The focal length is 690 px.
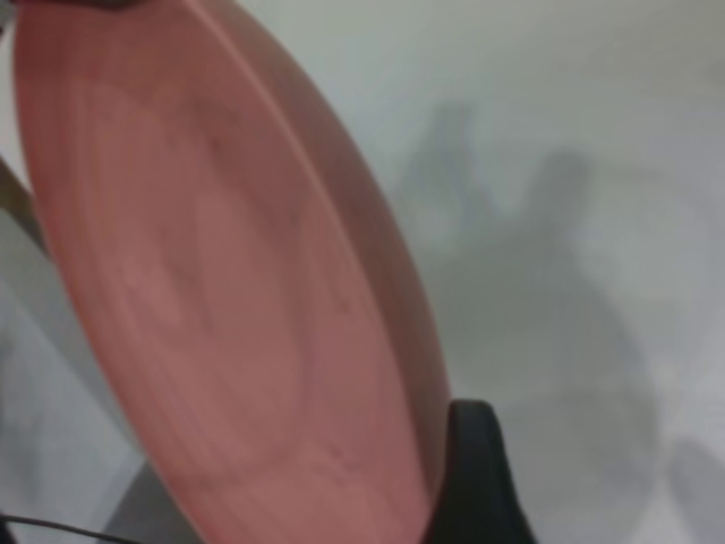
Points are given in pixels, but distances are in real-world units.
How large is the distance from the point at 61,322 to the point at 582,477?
1134mm

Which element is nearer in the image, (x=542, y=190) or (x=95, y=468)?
(x=542, y=190)

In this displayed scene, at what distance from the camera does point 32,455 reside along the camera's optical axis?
1.16 m

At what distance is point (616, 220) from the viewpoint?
13.10 inches

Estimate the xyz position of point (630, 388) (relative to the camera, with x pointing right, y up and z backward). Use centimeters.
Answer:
(12.4, -5.0, -31.3)

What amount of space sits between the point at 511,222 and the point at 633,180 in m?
0.06

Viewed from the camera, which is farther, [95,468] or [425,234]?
[95,468]

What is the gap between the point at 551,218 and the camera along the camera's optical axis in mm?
350

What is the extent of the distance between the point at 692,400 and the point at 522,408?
0.07 metres

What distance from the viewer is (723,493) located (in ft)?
0.94

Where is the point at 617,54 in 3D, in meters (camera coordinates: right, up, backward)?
(0.132, 0.112, -0.350)

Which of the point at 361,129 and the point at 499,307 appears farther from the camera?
the point at 361,129

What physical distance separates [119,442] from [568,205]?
896mm

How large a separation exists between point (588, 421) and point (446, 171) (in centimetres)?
15.4

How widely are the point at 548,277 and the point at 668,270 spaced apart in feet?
0.18

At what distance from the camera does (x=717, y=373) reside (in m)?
0.30

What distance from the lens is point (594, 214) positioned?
0.34 m

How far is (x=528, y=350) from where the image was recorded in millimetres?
342

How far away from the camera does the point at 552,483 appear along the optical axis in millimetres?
322

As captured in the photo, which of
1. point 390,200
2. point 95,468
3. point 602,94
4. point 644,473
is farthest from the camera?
point 95,468

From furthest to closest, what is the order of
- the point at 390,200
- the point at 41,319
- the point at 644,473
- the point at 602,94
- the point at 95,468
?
the point at 41,319
the point at 95,468
the point at 390,200
the point at 602,94
the point at 644,473

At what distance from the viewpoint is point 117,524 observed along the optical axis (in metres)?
1.05

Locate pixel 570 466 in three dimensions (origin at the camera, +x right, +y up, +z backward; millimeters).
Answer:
(98, -87, -320)
